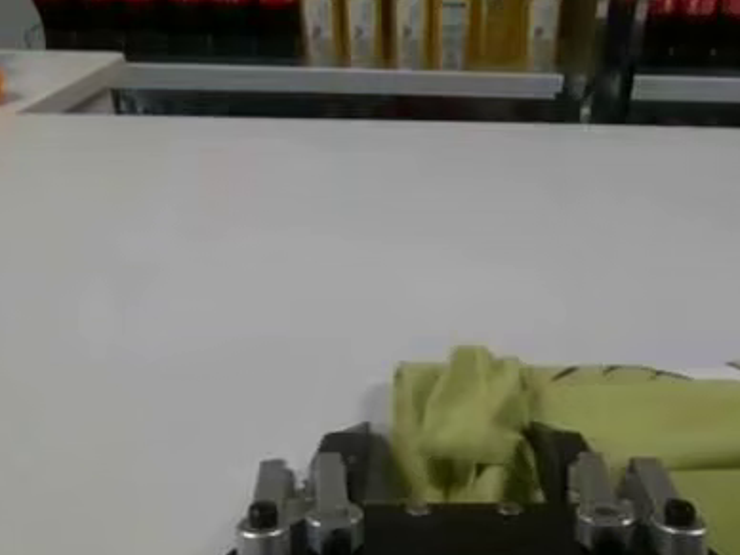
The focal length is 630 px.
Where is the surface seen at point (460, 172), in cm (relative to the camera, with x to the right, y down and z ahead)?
(6.9, -7.9, 47.4)

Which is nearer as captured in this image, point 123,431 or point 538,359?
point 123,431

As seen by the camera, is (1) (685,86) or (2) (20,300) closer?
(2) (20,300)

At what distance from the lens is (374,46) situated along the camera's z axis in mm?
1039

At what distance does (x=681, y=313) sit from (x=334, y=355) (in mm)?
180

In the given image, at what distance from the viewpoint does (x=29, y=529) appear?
0.686ft

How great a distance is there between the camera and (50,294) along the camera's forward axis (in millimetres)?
331

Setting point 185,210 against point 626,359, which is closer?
point 626,359

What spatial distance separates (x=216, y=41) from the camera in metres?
1.056

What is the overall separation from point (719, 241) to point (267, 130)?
1.198ft

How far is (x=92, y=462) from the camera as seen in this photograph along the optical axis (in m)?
0.233

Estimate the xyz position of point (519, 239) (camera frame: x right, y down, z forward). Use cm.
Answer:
(9.3, -2.3, 38.3)

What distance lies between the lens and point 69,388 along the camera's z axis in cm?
26.9

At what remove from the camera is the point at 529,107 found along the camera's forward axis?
1.189 metres

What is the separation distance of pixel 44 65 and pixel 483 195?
23.53 inches

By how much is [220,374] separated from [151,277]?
9.7 centimetres

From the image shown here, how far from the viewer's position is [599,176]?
1.536 ft

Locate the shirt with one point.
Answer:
(462,409)
